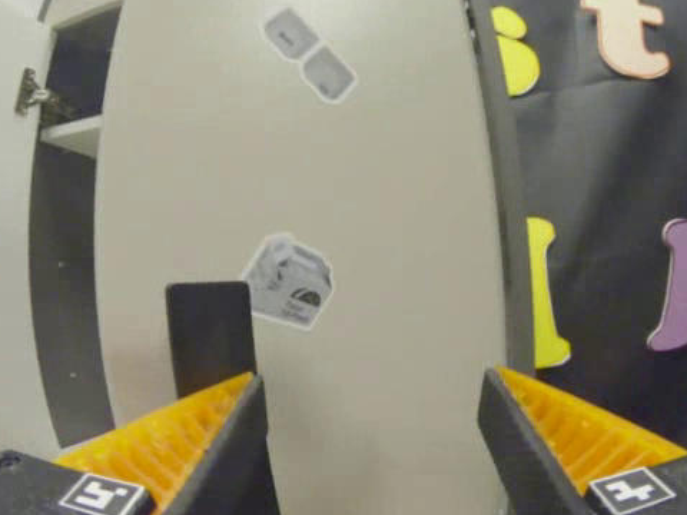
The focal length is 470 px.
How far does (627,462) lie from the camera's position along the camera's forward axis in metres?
0.083

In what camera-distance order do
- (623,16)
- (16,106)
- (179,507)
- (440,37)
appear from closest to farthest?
1. (179,507)
2. (440,37)
3. (16,106)
4. (623,16)

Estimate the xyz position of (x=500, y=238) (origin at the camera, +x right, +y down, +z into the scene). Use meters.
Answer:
(0.110, -0.013, 0.308)

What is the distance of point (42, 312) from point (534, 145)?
81.7 cm

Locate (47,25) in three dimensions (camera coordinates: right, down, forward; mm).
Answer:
(-367, -302, 403)

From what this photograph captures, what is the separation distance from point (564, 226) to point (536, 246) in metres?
0.065

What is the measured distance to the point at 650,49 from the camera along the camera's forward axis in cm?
67.4

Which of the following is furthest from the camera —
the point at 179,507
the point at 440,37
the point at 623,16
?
the point at 623,16

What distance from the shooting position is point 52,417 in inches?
17.73

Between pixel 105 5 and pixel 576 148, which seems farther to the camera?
pixel 576 148

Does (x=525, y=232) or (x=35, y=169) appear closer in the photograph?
(x=525, y=232)

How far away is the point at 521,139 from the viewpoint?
2.477ft

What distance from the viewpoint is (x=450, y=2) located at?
0.960 ft

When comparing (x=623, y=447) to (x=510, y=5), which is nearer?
(x=623, y=447)

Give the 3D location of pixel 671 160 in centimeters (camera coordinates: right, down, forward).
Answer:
(60.6, -18.1, 67.1)

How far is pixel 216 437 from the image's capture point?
11.7 centimetres

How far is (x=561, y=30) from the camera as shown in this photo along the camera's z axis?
745 millimetres

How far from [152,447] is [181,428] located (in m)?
0.013

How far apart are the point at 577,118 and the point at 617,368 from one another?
0.536m

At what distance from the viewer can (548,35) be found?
75.3cm

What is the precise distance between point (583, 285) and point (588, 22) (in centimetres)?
60.0

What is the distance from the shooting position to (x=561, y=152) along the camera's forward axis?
73.1cm

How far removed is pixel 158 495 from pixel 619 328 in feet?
2.748
